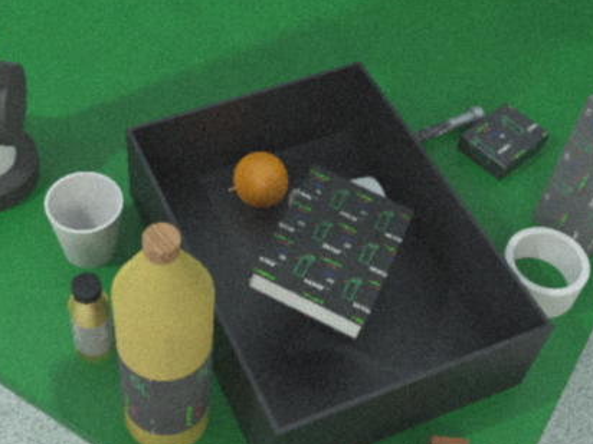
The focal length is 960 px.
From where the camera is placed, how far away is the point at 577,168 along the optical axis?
1094 mm

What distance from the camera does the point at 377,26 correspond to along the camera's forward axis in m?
1.39

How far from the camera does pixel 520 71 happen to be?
4.459 feet

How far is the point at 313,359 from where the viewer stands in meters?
1.05

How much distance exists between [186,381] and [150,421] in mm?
85

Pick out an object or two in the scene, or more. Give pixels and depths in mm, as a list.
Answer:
- book (331, 250): 1006 mm

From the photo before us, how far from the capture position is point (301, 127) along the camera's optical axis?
47.68 inches

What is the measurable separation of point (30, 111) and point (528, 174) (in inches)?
25.35

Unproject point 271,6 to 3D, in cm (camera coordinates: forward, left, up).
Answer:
(139.8, 3.7, 31.4)

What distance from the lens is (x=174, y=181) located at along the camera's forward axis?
1.18 m

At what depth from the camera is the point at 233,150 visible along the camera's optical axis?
118.4 centimetres

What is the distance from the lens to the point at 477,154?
1.24m

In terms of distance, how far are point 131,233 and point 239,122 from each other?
0.18 m

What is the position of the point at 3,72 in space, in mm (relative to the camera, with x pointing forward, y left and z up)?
(1028, 320, 164)
